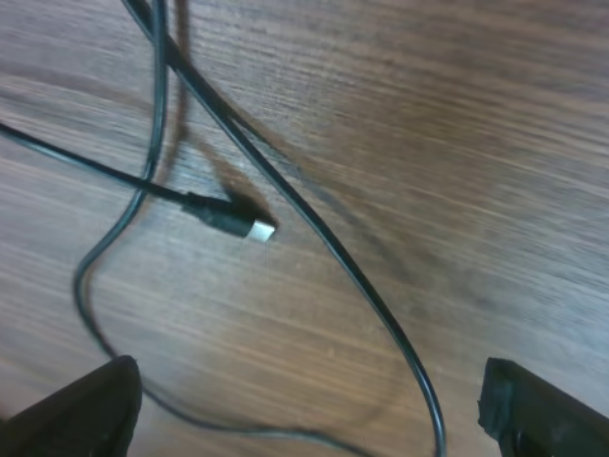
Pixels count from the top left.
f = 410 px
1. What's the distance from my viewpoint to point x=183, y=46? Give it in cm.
11.1
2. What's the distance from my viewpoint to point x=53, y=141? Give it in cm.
14.6
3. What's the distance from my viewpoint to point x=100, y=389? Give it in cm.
7.9
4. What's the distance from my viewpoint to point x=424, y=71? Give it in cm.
9.5
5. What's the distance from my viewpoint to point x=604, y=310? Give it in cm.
11.5
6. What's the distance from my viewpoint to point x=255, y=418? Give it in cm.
21.2
